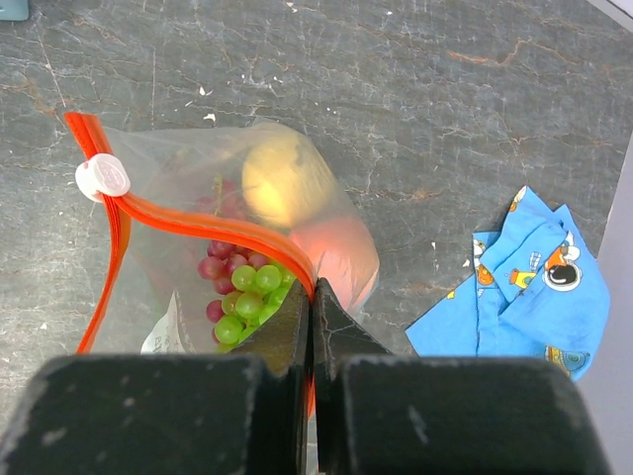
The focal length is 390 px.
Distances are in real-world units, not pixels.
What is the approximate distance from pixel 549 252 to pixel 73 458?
0.497 metres

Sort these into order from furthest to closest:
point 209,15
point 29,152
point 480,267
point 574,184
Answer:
point 574,184 → point 480,267 → point 209,15 → point 29,152

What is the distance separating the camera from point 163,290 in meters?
0.343

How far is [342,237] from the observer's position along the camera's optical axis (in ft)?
1.271

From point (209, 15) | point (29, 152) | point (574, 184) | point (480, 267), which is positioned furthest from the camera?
point (574, 184)

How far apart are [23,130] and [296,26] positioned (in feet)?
0.871

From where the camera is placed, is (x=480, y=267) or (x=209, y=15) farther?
(x=480, y=267)

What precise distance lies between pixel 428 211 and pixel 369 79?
0.155m

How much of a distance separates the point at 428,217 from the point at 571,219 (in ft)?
0.651

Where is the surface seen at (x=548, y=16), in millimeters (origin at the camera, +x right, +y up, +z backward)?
(289, 277, -476)

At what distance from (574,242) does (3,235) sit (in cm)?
56.6

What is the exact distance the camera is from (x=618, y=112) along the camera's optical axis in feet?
1.660

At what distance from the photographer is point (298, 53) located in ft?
1.270

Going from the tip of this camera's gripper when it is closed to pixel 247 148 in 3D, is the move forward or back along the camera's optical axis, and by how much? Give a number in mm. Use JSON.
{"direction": "forward", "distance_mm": 219}

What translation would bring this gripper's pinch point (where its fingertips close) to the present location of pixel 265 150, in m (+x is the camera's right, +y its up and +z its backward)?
(-0.047, 0.101, -0.223)

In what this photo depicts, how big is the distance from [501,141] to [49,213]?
473 millimetres

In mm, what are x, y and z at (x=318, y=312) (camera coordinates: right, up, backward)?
(1, -20, -107)

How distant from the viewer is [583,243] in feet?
1.473

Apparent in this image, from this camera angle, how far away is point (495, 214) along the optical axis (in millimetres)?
449

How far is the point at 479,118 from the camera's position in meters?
0.445

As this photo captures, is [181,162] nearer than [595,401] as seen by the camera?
Yes

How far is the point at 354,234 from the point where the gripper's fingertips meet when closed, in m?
0.251

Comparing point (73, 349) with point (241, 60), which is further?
point (241, 60)

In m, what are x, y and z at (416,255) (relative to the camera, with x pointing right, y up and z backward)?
(0.109, -0.019, -0.420)

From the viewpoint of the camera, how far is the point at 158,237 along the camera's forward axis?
34.2 cm

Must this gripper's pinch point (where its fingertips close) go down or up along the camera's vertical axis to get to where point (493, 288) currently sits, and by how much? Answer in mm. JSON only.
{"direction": "down", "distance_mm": 40}

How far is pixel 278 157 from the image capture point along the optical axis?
14.75 inches
